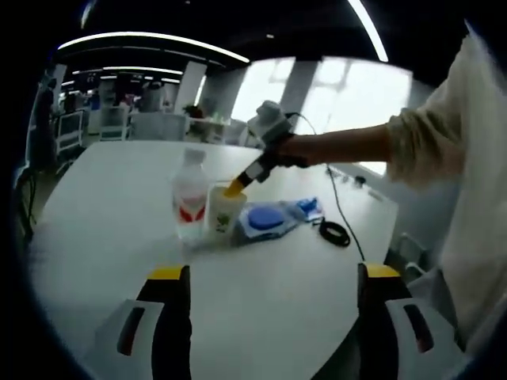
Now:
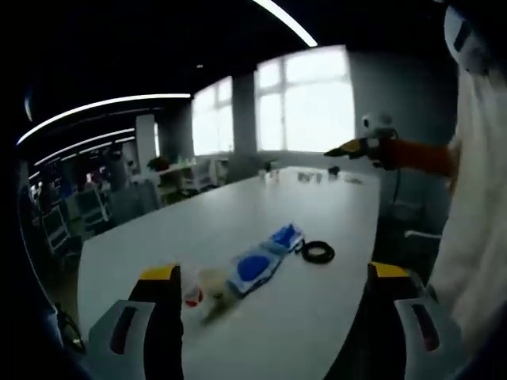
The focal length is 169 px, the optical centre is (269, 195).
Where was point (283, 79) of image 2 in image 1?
[343, 80]
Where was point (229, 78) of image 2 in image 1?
[292, 59]
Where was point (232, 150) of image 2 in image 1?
hidden
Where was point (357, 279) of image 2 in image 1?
hidden
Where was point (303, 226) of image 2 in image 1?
[325, 207]
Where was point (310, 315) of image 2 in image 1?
[316, 291]
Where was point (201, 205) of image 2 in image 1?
[227, 153]
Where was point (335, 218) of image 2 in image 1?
[354, 215]
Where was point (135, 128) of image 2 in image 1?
[183, 72]
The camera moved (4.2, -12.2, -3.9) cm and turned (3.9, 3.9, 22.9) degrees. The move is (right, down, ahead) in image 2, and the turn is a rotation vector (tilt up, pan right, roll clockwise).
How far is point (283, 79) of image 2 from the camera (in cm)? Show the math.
In image 1: (343, 80)
Lens distortion: too large to triangulate
Depth ≈ 234.7 cm
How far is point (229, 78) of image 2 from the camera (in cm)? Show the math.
In image 1: (292, 59)
Lens distortion: too large to triangulate
Depth ≈ 296.3 cm
